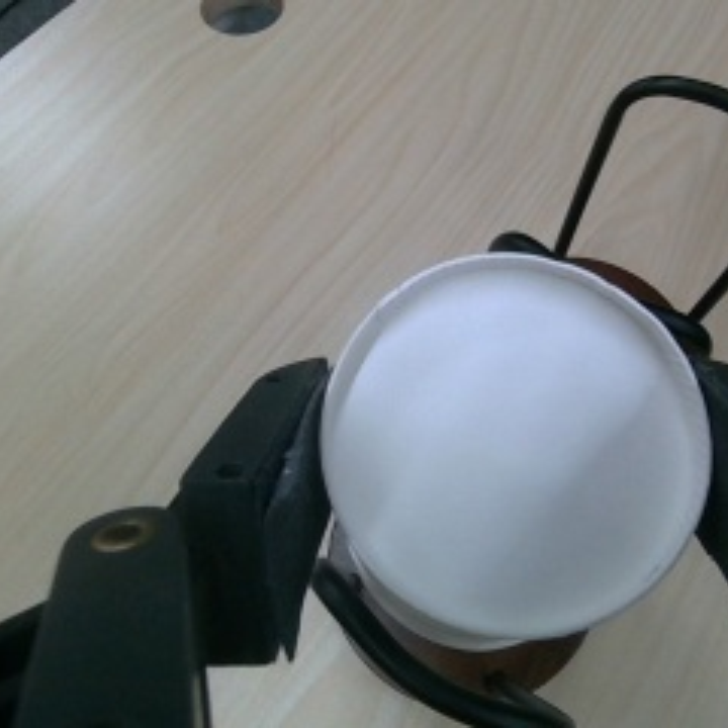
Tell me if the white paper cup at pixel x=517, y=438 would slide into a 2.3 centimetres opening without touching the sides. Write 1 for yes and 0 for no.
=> 0
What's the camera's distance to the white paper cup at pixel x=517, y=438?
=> The distance between the lens and the white paper cup at pixel x=517, y=438 is 86 millimetres.
